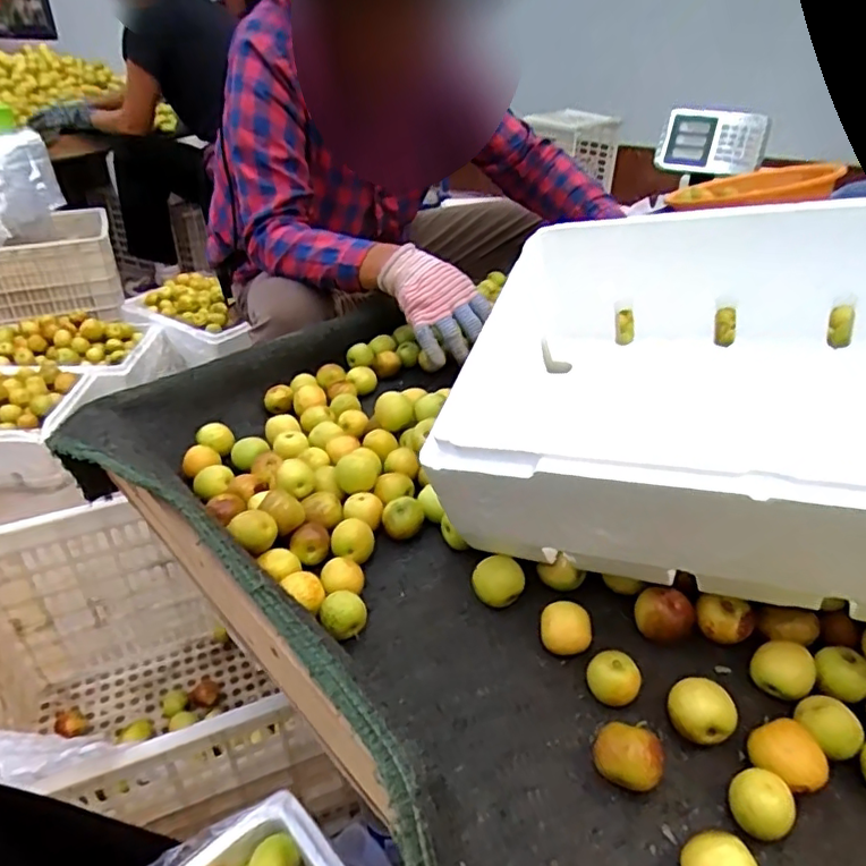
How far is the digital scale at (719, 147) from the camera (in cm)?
139.8
